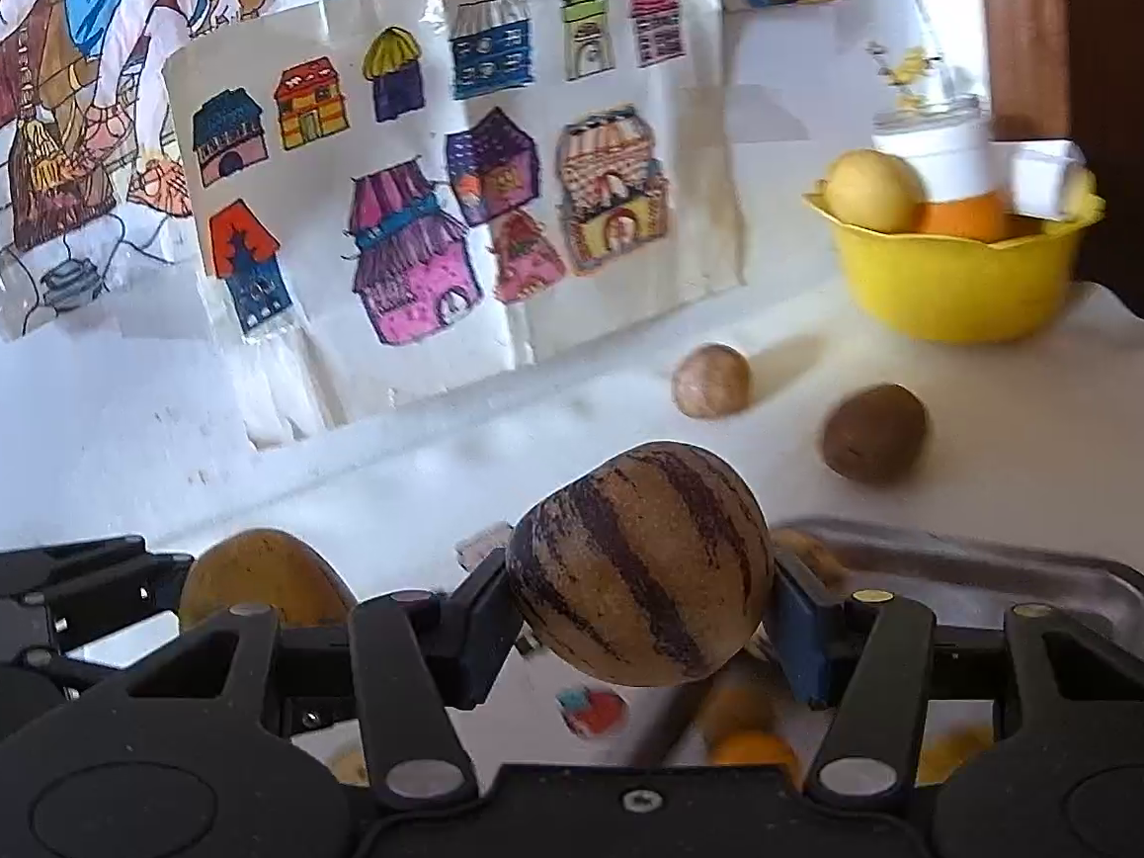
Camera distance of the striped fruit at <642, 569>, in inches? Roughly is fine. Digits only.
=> 4
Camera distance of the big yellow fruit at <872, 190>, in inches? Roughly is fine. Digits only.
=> 17
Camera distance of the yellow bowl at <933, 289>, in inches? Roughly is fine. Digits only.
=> 17
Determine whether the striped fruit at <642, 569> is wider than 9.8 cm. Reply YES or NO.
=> NO.
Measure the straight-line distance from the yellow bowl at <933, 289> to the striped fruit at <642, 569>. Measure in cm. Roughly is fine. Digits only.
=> 38
